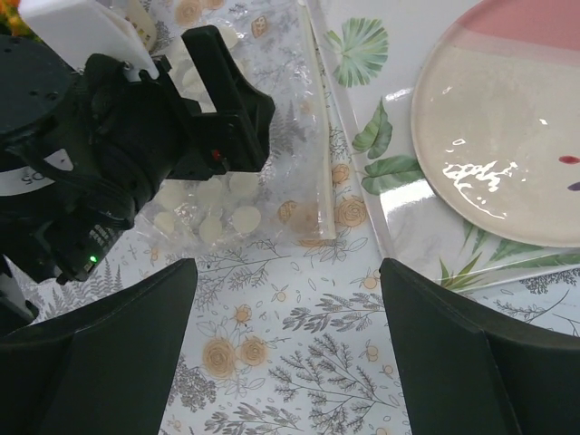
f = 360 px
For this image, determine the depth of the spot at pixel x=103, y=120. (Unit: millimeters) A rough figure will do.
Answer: 204
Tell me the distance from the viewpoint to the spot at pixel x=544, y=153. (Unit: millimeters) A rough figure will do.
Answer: 269
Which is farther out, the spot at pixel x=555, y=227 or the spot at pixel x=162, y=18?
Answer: spot at pixel x=162, y=18
